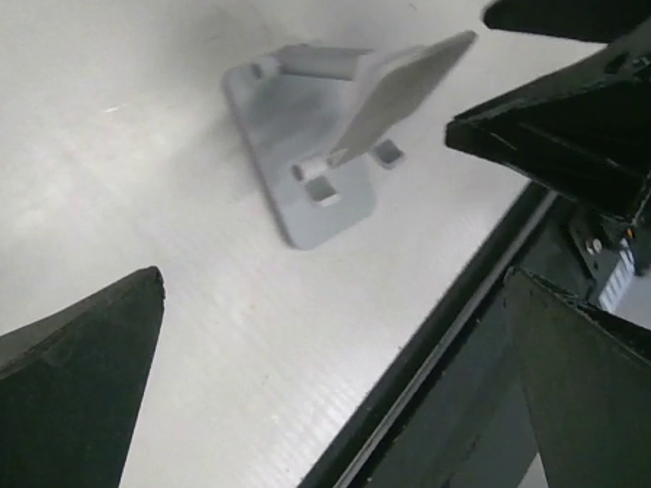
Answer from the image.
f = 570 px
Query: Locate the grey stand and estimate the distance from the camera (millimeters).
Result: (305, 170), 319 mm
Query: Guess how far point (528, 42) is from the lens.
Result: Point (528, 42) sits about 447 mm away.
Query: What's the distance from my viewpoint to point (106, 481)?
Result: I'd say 118 mm.
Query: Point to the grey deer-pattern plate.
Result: This photo doesn't show any grey deer-pattern plate.
